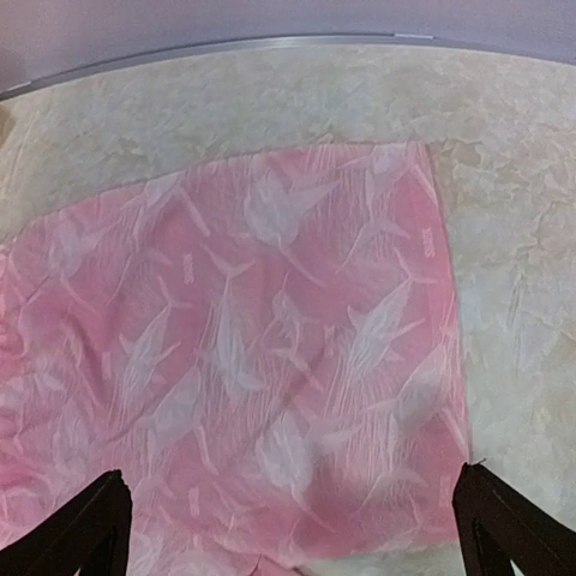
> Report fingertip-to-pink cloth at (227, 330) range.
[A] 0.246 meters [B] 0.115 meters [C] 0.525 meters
[A] 0.246 meters
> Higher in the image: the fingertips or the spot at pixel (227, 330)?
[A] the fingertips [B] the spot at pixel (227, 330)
[B] the spot at pixel (227, 330)
